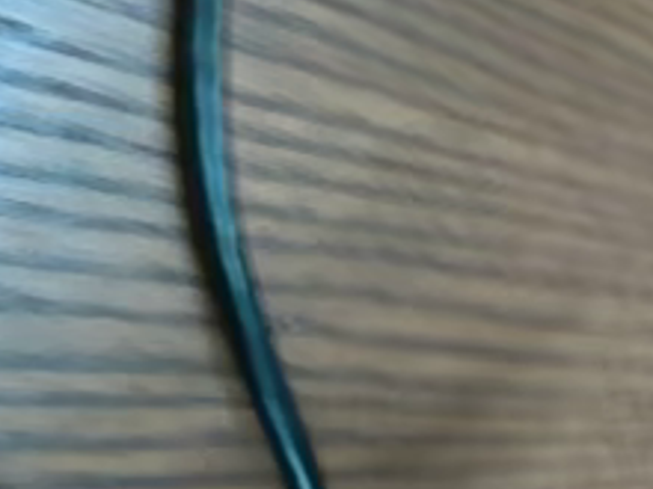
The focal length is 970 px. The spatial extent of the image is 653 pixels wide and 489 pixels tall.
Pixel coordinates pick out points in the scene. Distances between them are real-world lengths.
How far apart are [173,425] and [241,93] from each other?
3.7 cm

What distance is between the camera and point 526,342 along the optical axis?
0.452 feet

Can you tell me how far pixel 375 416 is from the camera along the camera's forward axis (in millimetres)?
125

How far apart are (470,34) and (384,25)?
0.013m

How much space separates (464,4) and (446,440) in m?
0.059

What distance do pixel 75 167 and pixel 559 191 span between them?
68 millimetres

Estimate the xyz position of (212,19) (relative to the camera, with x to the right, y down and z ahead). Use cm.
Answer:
(-1.1, -2.3, 10.4)

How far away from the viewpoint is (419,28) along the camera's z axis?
0.392 ft

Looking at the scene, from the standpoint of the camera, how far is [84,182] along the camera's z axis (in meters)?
0.101

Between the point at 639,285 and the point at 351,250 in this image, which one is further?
the point at 639,285

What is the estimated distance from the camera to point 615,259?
0.477 ft

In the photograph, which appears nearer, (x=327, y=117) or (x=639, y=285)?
(x=327, y=117)

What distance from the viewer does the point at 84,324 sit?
104 millimetres

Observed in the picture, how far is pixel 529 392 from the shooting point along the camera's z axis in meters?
0.140

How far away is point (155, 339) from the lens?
4.25 inches

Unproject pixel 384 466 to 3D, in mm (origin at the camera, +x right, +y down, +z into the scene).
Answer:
(8, 29, 127)

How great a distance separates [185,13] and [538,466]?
84 millimetres

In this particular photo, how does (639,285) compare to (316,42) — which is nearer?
(316,42)

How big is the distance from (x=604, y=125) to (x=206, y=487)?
0.248 feet

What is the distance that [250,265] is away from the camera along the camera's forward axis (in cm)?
11.2

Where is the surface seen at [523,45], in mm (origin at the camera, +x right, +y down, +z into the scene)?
(27, -27, 129)
